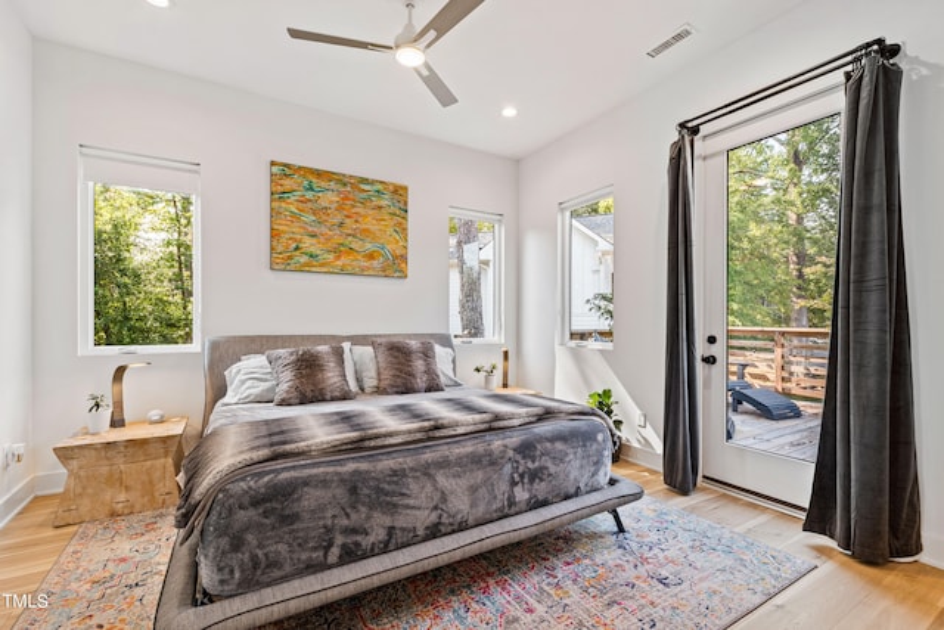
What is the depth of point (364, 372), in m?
3.48
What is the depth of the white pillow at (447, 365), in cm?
389.5
